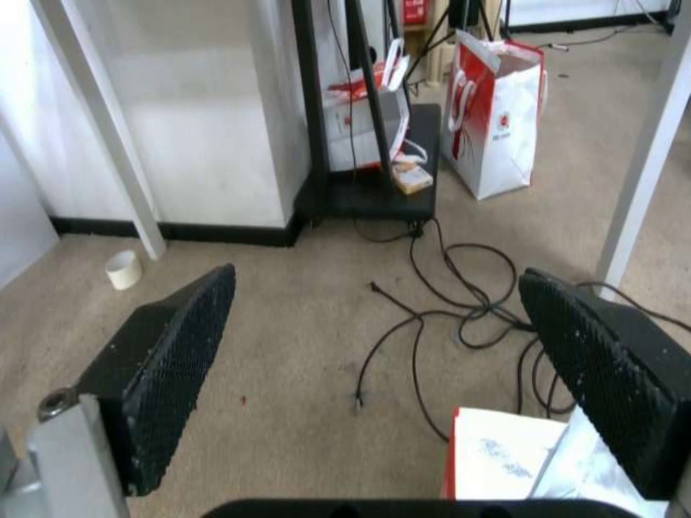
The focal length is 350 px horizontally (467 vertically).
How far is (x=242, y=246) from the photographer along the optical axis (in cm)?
108.6

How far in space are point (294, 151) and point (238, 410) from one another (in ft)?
1.957

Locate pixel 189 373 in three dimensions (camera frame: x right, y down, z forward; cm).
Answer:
(-4.0, 2.2, 8.9)

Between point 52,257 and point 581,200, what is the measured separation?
1728 mm

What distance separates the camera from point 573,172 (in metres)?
1.182

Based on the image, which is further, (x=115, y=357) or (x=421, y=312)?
(x=421, y=312)

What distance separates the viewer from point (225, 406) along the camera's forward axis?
721 millimetres

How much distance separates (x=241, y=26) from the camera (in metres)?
0.794

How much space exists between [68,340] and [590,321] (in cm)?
113.4

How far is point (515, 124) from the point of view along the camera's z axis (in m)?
1.033

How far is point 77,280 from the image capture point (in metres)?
1.067

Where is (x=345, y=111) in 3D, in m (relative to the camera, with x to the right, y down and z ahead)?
(-0.001, -0.321, 1.004)

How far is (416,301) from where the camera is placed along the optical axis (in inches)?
33.39

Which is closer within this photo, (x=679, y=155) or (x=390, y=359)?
(x=390, y=359)

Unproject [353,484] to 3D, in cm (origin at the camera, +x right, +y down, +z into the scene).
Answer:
(1.3, 28.3, 58.4)

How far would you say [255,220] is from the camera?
1.046m

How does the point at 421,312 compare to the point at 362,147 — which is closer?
the point at 421,312

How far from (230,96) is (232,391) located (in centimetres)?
53.9

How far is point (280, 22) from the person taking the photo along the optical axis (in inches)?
36.55

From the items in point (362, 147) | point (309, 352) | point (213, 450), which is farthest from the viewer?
point (362, 147)

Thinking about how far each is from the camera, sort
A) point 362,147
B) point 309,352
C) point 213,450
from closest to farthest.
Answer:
point 213,450 → point 309,352 → point 362,147

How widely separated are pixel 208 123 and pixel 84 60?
298mm

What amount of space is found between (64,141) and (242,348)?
0.806m
